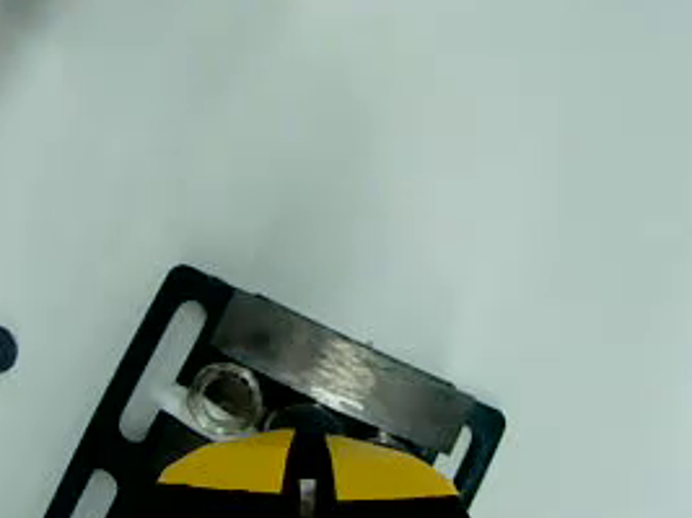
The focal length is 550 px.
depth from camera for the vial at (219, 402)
5.9 in
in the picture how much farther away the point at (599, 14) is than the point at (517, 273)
1.4 in
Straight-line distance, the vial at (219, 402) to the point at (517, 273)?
5.1 in
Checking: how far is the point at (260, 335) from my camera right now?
6.1 in
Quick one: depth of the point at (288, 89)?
8.7 in
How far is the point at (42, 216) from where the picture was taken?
7.7 in
